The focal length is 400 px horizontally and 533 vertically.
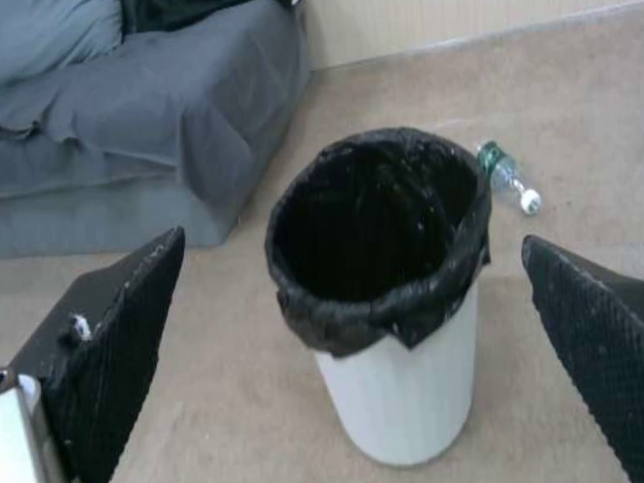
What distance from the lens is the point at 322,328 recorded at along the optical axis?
1.300 feet

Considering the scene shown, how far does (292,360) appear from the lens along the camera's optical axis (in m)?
0.703

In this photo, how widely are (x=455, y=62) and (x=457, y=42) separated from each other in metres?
0.124

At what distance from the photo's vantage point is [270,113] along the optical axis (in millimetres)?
1093

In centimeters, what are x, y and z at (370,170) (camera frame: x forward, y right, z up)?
(56.0, 6.5, 7.3)

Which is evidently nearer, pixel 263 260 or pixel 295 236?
pixel 295 236

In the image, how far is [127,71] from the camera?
1.035m

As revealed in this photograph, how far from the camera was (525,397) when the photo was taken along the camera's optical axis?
553mm

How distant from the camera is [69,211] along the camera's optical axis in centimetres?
106.1

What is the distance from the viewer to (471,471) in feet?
1.680

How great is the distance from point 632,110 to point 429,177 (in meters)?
0.643

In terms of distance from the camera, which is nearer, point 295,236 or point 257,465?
point 295,236

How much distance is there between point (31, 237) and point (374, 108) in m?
1.071

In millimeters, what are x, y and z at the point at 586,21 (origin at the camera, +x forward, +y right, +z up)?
(1179, 754, 470)

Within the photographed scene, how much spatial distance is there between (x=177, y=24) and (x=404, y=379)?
1141 millimetres

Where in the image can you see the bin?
(397,281)

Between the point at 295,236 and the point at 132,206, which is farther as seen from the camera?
the point at 132,206

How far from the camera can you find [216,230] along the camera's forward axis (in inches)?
37.84
